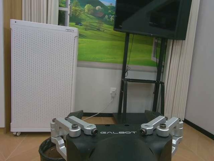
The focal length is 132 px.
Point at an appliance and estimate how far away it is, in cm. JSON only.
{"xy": [42, 74], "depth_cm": 118.6}
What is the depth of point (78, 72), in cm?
174.5
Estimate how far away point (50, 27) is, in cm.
112.7
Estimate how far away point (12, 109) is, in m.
1.20
